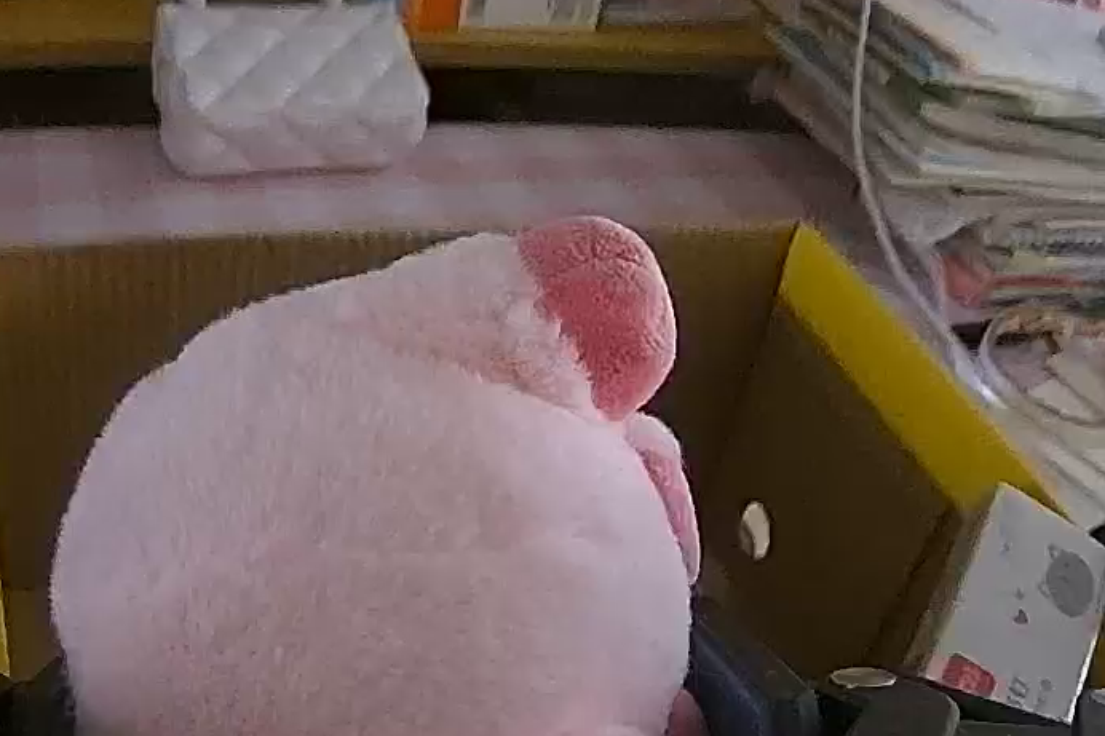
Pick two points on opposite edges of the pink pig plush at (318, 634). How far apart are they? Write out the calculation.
True size ≈ 6.1 cm
Edges: (67, 668), (691, 584)
Size in the image = √((691 - 67)² + (668 - 584)²) = 630 px
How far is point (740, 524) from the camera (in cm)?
38.7
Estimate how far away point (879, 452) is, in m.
0.316
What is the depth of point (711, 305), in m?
0.355
